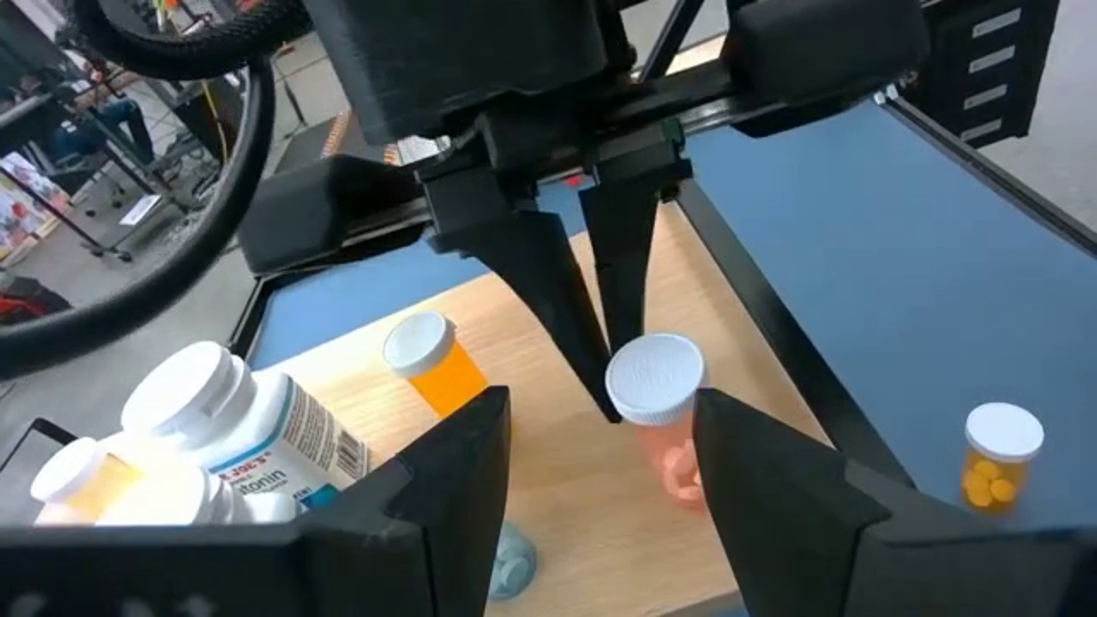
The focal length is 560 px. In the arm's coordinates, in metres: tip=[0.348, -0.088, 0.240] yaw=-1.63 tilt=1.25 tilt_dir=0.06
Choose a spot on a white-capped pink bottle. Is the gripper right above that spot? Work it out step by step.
White-capped pink bottle: at (660, 412)
Going straight down, the gripper lands at: (687, 591)
Error right in the picture ~ 0.008 m, after correcting for the viewing angle (in raw pixels, the point is left of the landing spot)
Error up in the picture ~ 0.018 m
Picture right, in the arm's axes = (cos(yaw), sin(yaw)) = (cos(-1.63), sin(-1.63)) = (-0.059, -0.998)
Picture up, in the arm's axes = (-sin(yaw), cos(yaw)) = (0.998, -0.059)
Move = error right * picture right + error up * picture up = 0.008 * (-0.059, -0.998) + 0.018 * (0.998, -0.059) = (0.017, -0.009) m
New position = tip + move = (0.348, -0.088) + (0.017, -0.009) = (0.365, -0.097) m
Length of the move = sqrt(0.017**2 + (-0.009)**2) = 0.019 m
Lined up (within 0.02 m)? 0.019 < 0.02, so yes
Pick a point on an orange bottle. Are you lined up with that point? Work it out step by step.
Orange bottle: at (434, 364)
Going straight down, the gripper lands at: (687, 591)
Error right in the picture ~ -0.066 m
Error up in the picture ~ 0.064 m
Picture right, in the arm's axes = (cos(yaw), sin(yaw)) = (cos(-1.63), sin(-1.63)) = (-0.059, -0.998)
Picture up, in the arm's axes = (-sin(yaw), cos(yaw)) = (0.998, -0.059)
Move = error right * picture right + error up * picture up = -0.066 * (-0.059, -0.998) + 0.064 * (0.998, -0.059) = (0.068, 0.062) m
New position = tip + move = (0.348, -0.088) + (0.068, 0.062) = (0.416, -0.026) m
Length of the move = sqrt(0.068**2 + 0.062**2) = 0.092 m
Lined up (within 0.02 m)? 0.092 >= 0.02, so no
